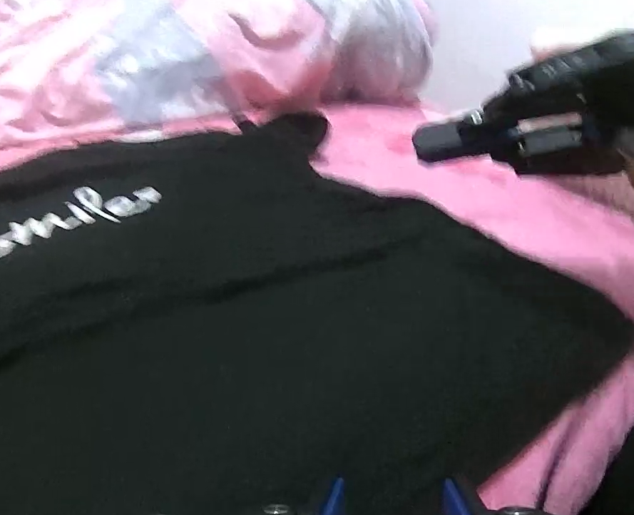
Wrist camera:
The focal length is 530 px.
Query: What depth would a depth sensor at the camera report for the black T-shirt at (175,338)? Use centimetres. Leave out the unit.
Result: 21.4
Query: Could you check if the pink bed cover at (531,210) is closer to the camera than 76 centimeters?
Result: Yes
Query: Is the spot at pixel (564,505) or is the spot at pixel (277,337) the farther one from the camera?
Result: spot at pixel (277,337)
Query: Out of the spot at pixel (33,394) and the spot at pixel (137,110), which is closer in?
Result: spot at pixel (33,394)
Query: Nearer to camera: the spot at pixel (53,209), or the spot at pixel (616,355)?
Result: spot at pixel (616,355)
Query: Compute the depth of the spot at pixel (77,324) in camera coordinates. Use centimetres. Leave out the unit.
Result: 22.0
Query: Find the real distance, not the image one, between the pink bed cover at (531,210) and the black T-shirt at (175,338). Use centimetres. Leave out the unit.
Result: 34.5
